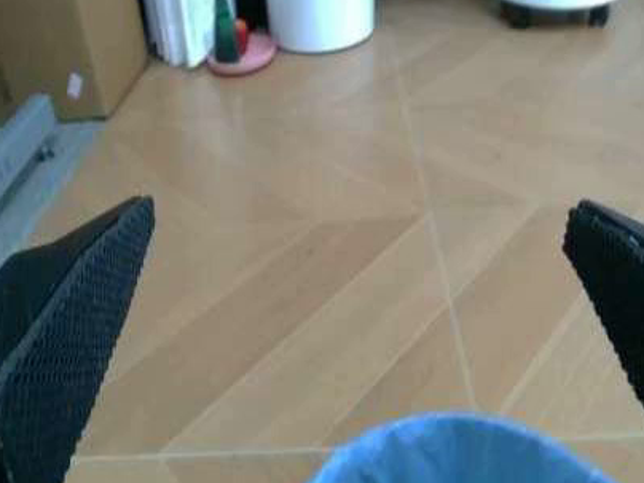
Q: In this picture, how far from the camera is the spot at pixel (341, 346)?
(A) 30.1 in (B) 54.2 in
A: A
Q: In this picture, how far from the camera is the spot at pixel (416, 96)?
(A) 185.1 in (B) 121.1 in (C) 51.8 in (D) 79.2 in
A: C
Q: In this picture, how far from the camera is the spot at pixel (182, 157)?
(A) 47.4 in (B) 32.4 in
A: A
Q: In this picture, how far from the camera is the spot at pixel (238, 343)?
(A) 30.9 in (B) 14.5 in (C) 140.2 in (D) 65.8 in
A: A
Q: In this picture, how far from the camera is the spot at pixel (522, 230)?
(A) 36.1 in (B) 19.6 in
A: A
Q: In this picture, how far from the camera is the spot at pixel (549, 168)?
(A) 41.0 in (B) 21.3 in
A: A
